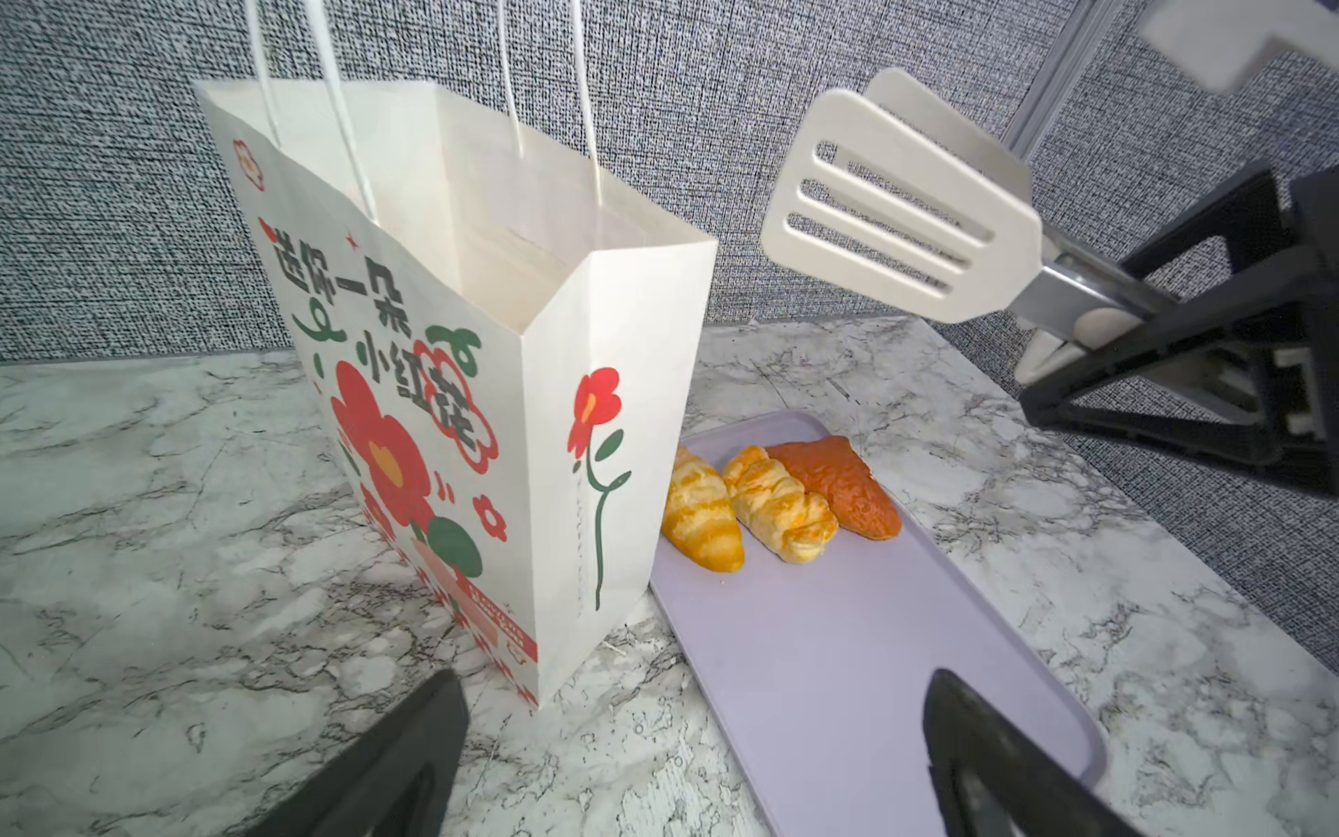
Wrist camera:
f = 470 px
What distance is the croissant located at (x=788, y=518) from the camera at, in millimeters? No need to be exact. Answer: about 398 mm
how long the croissant located at (x=788, y=518) is, in millimeters? No need to be exact. Answer: about 105 mm
Can the hand, opened 30 mm, get around the croissant located at (x=788, y=518)? (Y/N) Answer: N
Length of the straight line joining the croissant located at (x=788, y=518) and the white paper bag located at (x=495, y=323), in millimeters? No need to be exact. Answer: about 319 mm
Which is farther away in this picture, the white paper bag or the darker orange-brown pastry? Answer: the darker orange-brown pastry
please estimate depth for the tray
Report lengths in millimeters. No need to be exact. Answer: about 365 mm
